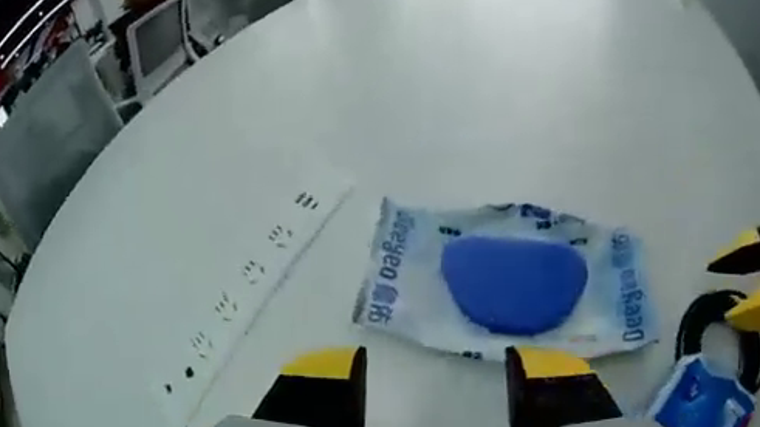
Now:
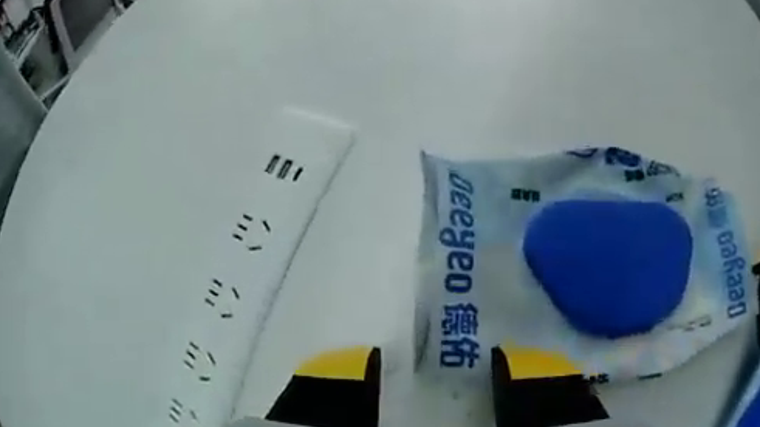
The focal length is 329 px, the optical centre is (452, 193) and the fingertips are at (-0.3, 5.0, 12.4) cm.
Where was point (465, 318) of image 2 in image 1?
[388, 313]
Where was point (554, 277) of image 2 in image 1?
[460, 286]
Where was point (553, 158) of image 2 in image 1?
[476, 210]
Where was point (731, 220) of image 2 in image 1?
[636, 261]
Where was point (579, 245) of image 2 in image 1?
[482, 266]
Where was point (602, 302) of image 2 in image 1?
[494, 306]
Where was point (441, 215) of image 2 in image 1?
[385, 235]
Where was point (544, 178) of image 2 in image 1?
[467, 222]
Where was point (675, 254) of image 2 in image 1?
[567, 283]
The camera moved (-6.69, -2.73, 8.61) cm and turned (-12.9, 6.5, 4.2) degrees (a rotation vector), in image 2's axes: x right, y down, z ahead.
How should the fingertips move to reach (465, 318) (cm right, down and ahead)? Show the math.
In image 1: (388, 313)
Lens distortion: small
Without the rotation = (388, 313) rotated by (12.9, -6.5, -4.2) degrees = (359, 242)
Parallax in x = 359 - 465 = -106 px
Pixels from centre = 359 - 452 = -93 px
Depth = (focal length · move right - pixels from centre · move ahead) / parallax = (329 · (-6.69) - (-93) · 8.61) / (-106) = (-2201.01 - (-800.73)) / (-106) = -1400.28 / (-106) = 13.2 cm
Right of the camera ≈ 0.6 cm
Down from the camera ≈ 5.3 cm
Offset = (right, down, depth) - fingertips = (0.6, 5.3, 13.2) - (-0.3, 5.0, 12.4) = (0.9, 0.3, 0.8) cm
Between the fingers? maybe
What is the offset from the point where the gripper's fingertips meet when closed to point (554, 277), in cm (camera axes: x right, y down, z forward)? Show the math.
In image 1: (460, 286)
Lens distortion: small
Without the rotation = (460, 286) rotated by (12.9, -6.5, -4.2) degrees = (427, 210)
Parallax in x = 427 - 554 = -127 px
Pixels from centre = 427 - 452 = -25 px
Depth = (focal length · move right - pixels from centre · move ahead) / parallax = (329 · (-6.69) - (-25) · 8.61) / (-127) = (-2201.01 - (-215.25)) / (-127) = -1985.76 / (-127) = 15.6 cm
Right of the camera ≈ 5.2 cm
Down from the camera ≈ 4.2 cm
Offset = (right, down, depth) - fingertips = (5.2, 4.2, 15.6) - (-0.3, 5.0, 12.4) = (5.5, -0.8, 3.2) cm
Between the fingers? no
